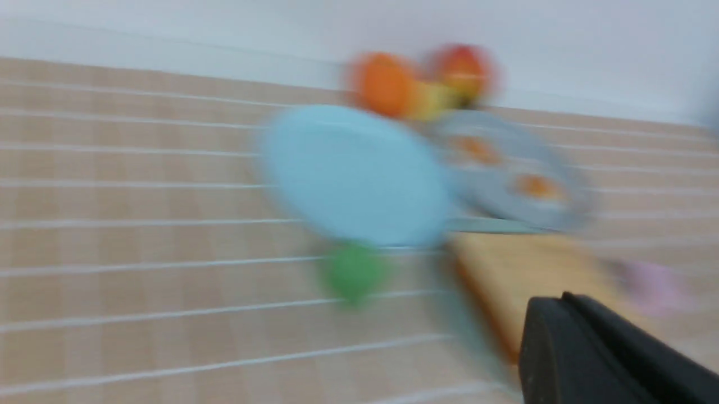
Operator: Please tell me the depth of the surface at x=426, y=117 as seen from the camera.
Robot: 0.597m.
Operator: Looking at this photo, what's the depth of the surface at x=568, y=356?
Robot: 0.092m.
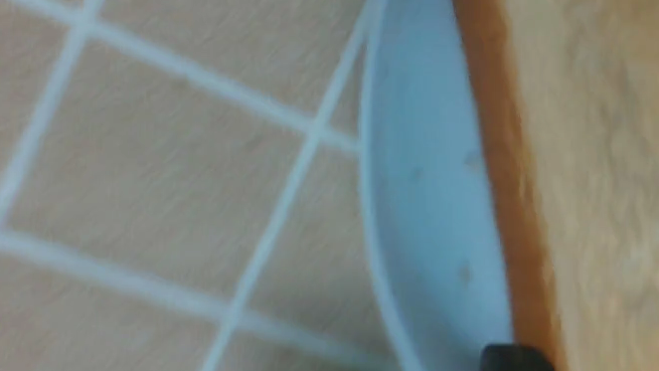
Operator: Please tell me the depth of the surface at x=630, y=33 as seen from the camera.
Robot: 0.180m.
Operator: Looking at this photo, what's the depth of the surface at x=166, y=38?
Robot: 0.157m.
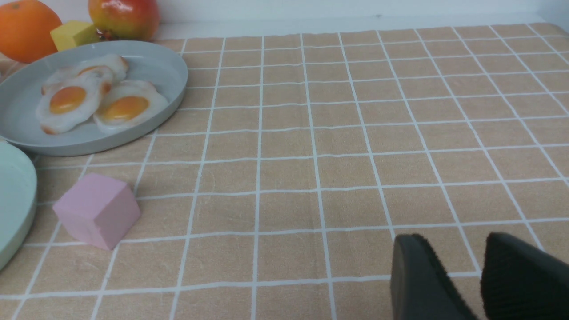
Operator: Please tell me the depth of the surface at x=60, y=278 as seen from the camera.
Robot: 0.263m.
Operator: Looking at this photo, what's the depth of the surface at x=264, y=58?
Robot: 0.472m.
